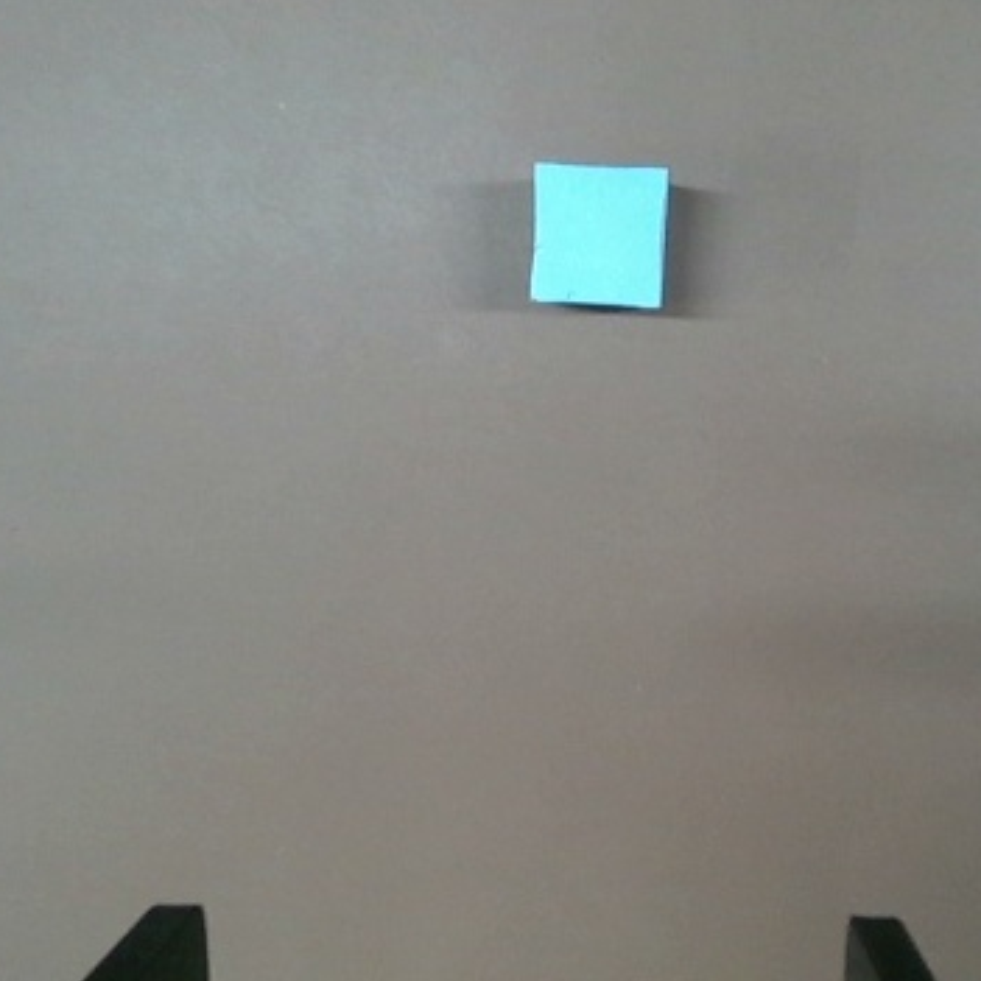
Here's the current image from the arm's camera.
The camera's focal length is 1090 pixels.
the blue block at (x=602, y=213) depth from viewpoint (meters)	0.475
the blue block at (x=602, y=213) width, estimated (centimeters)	5.7
